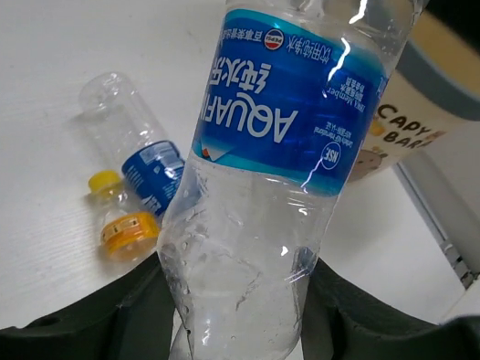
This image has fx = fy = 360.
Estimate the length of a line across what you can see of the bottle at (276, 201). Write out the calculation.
Physical size ≈ 4.7 cm
Opposite edges: (185, 168), (328, 221)
Size in pixels = sqrt((328 - 185)^2 + (221 - 168)^2) = 153 px
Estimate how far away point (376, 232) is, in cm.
56.8
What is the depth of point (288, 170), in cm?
9.9
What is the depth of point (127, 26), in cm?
49.3
